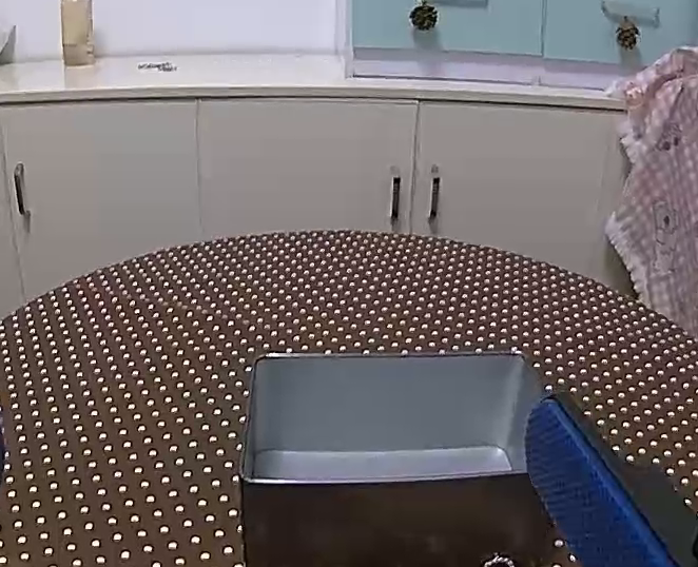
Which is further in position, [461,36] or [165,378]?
[461,36]

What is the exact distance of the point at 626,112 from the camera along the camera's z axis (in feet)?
3.584

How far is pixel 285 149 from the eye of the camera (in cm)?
108.1

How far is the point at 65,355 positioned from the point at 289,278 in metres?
0.199

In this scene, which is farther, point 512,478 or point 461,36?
point 461,36

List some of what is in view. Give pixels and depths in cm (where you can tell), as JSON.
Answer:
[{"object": "round table", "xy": [94, 520], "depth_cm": 29.1}, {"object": "open grey metal box", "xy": [384, 467]}]

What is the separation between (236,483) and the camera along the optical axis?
329 mm

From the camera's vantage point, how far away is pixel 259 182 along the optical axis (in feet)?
3.619

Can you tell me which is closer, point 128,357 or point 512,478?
point 512,478

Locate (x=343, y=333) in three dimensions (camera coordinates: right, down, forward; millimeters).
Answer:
(-4, 36, 472)

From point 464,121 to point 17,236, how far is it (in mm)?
844

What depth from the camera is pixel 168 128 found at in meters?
1.049

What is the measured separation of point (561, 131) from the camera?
1102 millimetres

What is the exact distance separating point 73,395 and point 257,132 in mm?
759

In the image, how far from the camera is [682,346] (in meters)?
0.455

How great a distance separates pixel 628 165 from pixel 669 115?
0.424 feet

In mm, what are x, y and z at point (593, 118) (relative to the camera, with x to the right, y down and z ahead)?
(447, -286, 1094)

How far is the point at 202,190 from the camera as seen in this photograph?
110.1 centimetres
